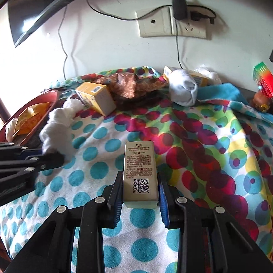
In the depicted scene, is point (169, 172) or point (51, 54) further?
point (51, 54)

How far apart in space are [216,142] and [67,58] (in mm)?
494

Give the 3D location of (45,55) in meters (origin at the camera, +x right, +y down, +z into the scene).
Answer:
(-0.348, -0.318, 0.331)

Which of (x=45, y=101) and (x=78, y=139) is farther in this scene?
(x=45, y=101)

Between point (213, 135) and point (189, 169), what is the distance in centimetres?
7.3

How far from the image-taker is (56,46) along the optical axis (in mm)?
311

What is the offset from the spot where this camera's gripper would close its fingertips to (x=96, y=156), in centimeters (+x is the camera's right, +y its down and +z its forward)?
(-5.8, -1.7, 4.1)

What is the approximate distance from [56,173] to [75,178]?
4.0 cm

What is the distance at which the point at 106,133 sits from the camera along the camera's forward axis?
19.6 centimetres

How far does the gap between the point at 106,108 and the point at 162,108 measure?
97 mm

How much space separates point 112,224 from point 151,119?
0.165 m

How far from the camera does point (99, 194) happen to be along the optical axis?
0.423 ft

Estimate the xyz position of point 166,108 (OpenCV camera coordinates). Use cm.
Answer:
(4.9, -4.6, 20.8)

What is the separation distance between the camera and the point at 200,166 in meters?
0.135

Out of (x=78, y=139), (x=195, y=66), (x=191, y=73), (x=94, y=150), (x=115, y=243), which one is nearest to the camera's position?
(x=115, y=243)

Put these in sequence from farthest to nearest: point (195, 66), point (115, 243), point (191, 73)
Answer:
1. point (195, 66)
2. point (191, 73)
3. point (115, 243)

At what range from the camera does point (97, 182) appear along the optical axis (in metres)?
0.140

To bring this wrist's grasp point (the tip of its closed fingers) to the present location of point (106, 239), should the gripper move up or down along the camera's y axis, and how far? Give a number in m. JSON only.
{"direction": "down", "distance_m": 0.056}

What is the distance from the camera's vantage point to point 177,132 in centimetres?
16.7

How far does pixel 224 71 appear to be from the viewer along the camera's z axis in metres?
0.294

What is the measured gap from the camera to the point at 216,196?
0.106m

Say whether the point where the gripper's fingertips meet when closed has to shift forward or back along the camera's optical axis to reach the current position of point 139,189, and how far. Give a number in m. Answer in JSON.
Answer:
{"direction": "back", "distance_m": 0.028}

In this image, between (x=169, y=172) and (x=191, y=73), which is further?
(x=191, y=73)

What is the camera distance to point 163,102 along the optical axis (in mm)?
228

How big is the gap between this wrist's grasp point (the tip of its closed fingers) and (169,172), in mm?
31

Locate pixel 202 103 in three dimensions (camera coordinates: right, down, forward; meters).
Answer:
(0.125, -0.064, 0.218)
